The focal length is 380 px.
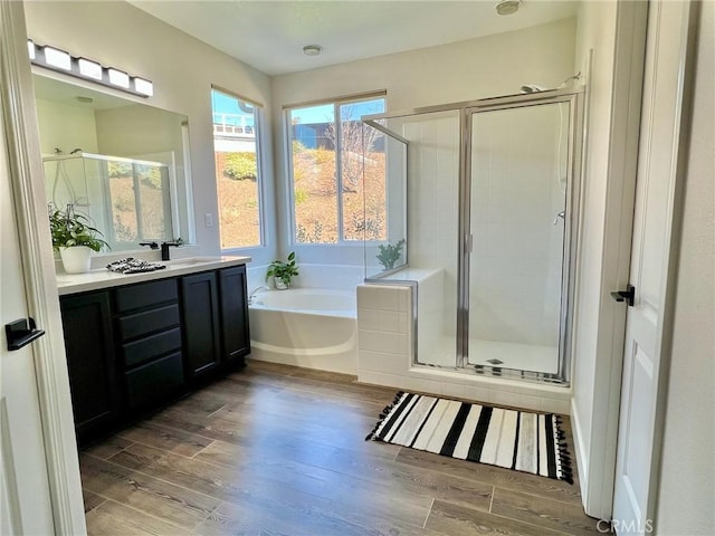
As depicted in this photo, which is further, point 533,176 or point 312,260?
point 312,260

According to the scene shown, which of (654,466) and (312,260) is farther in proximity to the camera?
(312,260)

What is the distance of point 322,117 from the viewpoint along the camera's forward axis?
13.1 ft

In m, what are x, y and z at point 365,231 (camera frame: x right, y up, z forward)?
(0.07, 0.32, 3.37)

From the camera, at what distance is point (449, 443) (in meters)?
2.06

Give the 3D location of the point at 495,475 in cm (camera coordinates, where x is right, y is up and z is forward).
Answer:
(65, -98, 181)

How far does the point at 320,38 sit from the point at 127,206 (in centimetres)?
206

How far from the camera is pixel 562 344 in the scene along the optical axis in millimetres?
2625

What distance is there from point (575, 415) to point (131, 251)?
309 centimetres

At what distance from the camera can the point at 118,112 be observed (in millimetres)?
2660

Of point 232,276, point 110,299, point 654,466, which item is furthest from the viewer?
point 232,276

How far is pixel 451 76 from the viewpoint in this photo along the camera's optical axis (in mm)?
3377

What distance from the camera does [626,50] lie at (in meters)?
1.30

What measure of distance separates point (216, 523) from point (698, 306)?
5.79 feet

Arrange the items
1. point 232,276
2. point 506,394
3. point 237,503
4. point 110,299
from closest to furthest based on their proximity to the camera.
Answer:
point 237,503 → point 110,299 → point 506,394 → point 232,276

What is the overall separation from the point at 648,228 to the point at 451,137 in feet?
6.65

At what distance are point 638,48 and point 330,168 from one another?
10.0 feet

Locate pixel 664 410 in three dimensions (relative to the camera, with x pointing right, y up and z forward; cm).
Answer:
(71, -33, 89)

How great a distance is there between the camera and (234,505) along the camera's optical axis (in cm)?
164

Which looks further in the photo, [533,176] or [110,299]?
[533,176]

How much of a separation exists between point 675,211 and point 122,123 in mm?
3145

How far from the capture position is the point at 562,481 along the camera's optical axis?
1752mm

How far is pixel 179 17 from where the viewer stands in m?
2.84
